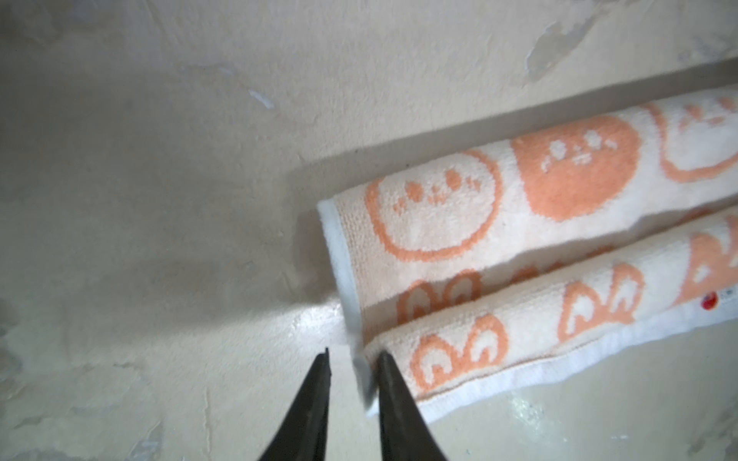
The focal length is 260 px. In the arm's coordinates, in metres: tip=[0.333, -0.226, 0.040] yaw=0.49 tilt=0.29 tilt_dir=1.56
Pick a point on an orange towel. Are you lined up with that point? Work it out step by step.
Orange towel: pixel (519, 239)
Going straight down, the gripper lands at: (352, 371)
Offset right in the image: about 0.068 m
Offset up in the image: about 0.042 m
Image right, in the arm's axes = (cos(yaw), sin(yaw)) = (cos(0.49), sin(0.49)) = (0.882, 0.471)
Image up, in the arm's axes = (-sin(yaw), cos(yaw)) = (-0.471, 0.882)
Move = offset right * image right + offset up * image up = 0.068 * (0.882, 0.471) + 0.042 * (-0.471, 0.882) = (0.040, 0.069) m
Goal = tip + move = (0.333, -0.226) + (0.040, 0.069) = (0.373, -0.157) m
Length of the move = sqrt(0.040^2 + 0.069^2) = 0.080 m
Lined up (within 0.02 m)? 0.080 >= 0.02, so no
